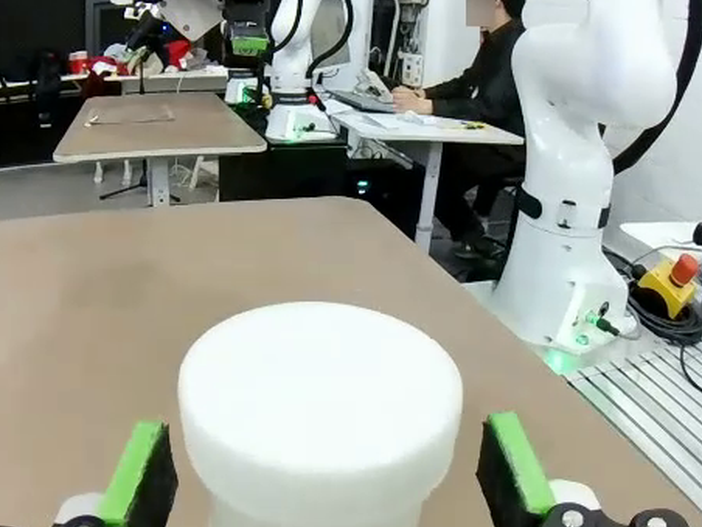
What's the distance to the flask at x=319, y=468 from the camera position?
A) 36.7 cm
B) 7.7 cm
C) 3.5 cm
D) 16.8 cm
B

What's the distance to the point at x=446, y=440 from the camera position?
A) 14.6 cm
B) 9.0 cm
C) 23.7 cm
B

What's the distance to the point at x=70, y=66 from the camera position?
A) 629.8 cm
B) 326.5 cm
B

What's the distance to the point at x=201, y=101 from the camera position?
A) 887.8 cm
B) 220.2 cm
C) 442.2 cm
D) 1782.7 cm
B

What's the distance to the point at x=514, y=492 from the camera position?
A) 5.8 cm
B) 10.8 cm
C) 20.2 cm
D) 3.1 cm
B

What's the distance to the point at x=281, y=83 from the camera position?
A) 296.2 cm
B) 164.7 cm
B

